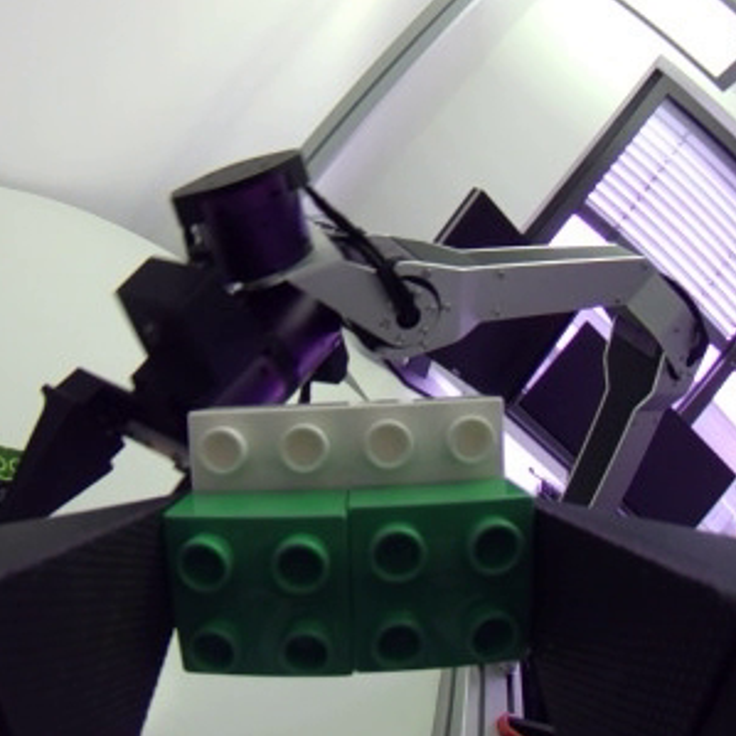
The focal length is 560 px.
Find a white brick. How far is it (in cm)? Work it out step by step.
Pixel: (353, 439)
Endpoints: (191, 452), (504, 438)
Apparent size = √((504 − 191)² + (452 − 438)²) = 313 px
Real size ≈ 6.5 cm
Distance = focal length × real size ÷ apparent size = 560 × 6.5 ÷ 313 = 11.6 cm
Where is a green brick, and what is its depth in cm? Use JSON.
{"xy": [350, 584], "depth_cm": 9.7}
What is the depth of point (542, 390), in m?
1.826
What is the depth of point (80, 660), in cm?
6.2
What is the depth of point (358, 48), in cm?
129.0
